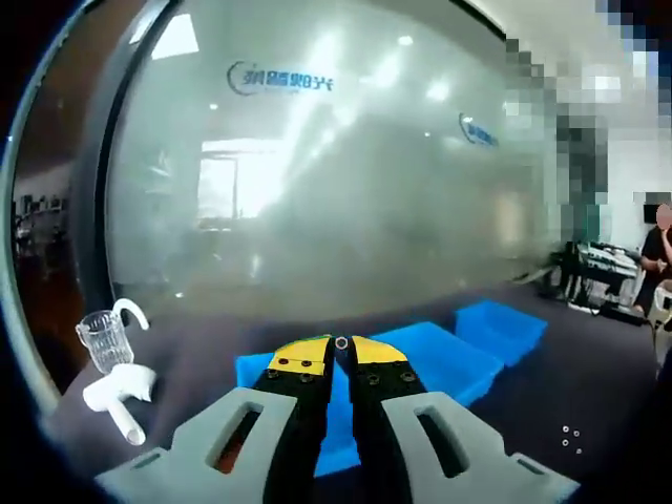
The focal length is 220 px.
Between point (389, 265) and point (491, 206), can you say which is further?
point (491, 206)

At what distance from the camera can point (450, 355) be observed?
0.280 m

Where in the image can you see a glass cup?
(105, 338)

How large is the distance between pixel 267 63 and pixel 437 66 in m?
0.507

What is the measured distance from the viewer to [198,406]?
172mm

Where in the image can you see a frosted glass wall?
(347, 200)

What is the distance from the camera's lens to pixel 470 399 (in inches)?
7.53

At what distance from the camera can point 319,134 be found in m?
0.424

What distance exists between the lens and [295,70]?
374 millimetres

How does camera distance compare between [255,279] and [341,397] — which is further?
[255,279]

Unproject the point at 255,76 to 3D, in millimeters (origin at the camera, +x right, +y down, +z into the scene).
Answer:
(-187, -361, 352)

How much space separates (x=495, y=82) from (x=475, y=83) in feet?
0.659

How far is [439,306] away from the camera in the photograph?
55.2cm

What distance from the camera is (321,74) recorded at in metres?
0.392

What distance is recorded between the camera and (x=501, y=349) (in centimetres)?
26.4

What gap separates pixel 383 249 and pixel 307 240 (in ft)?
0.583

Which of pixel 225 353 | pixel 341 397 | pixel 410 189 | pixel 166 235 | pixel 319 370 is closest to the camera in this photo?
pixel 319 370

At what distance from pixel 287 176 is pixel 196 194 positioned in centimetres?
19.5

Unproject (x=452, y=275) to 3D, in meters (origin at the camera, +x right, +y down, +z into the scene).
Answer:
(0.323, 0.093, 0.602)
